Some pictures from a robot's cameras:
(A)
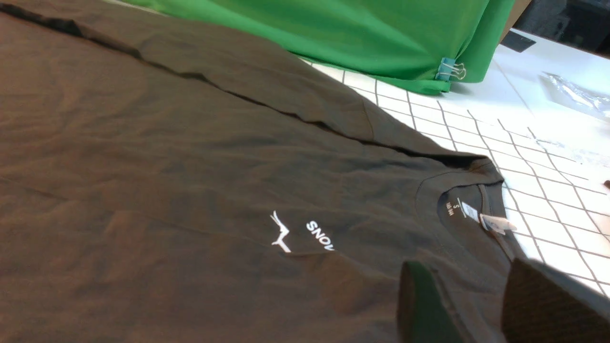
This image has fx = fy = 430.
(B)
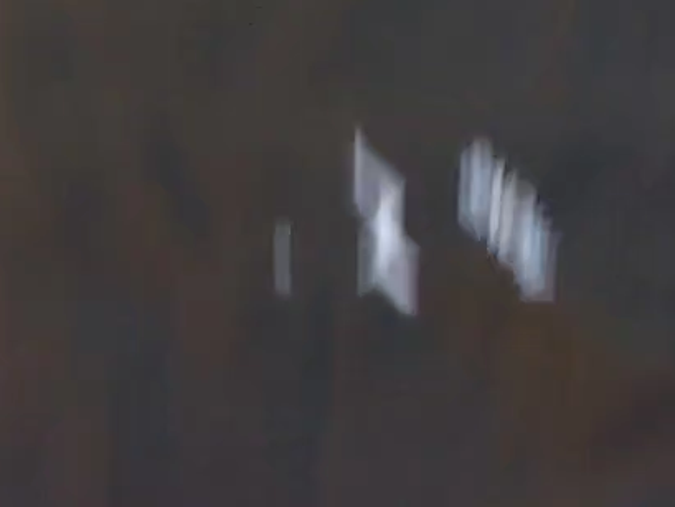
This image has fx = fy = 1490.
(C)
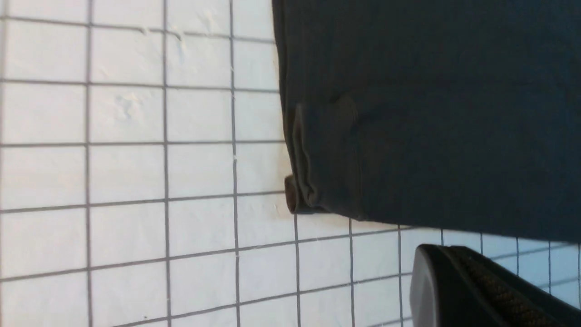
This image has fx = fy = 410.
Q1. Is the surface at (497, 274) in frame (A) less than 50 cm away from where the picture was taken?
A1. yes

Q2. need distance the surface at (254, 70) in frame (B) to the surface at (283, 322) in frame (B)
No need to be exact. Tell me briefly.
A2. Estimated: 8 cm.

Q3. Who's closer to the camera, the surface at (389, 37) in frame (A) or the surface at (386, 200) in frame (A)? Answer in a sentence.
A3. Pretty sure it's the surface at (386, 200) in frame (A).

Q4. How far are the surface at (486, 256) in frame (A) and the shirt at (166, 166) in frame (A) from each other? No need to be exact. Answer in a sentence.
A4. That's roughly 28 cm.

